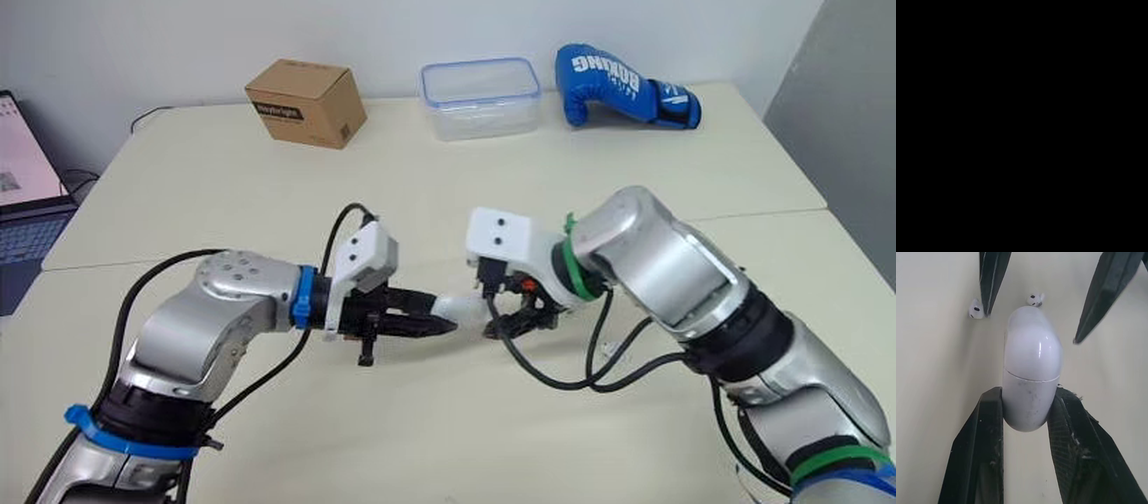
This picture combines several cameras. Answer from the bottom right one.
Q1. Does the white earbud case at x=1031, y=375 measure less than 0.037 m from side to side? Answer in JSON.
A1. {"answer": true}

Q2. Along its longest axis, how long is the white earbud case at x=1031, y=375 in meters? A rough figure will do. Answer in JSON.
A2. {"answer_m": 0.05}

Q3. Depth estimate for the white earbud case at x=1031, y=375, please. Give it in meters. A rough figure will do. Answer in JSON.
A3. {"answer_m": 0.07}

